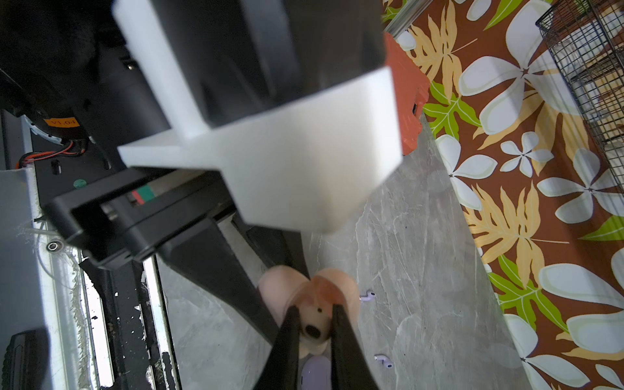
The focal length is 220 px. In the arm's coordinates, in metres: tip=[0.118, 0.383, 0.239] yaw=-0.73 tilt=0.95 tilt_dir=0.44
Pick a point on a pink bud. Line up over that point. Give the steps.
Pink bud: pixel (312, 329)
Where the gripper would land: (311, 319)
Offset right in the image ≈ -0.001 m
Offset up in the image ≈ -0.003 m
Image right, in the arm's axes = (cos(yaw), sin(yaw)) = (cos(-0.73), sin(-0.73)) = (0.745, -0.667)
Image up, in the arm's axes = (-sin(yaw), cos(yaw)) = (0.667, 0.745)
Move = offset right · image right + offset up · image up = -0.001 · (0.745, -0.667) + (-0.003) · (0.667, 0.745) = (-0.003, -0.002) m
New position = tip + move = (0.118, 0.383) + (-0.003, -0.002) = (0.115, 0.381) m
Distance to move = √((-0.003)² + (-0.002)²) = 0.004 m
Lined up to begin with (within 0.02 m)? 0.004 < 0.02, so yes
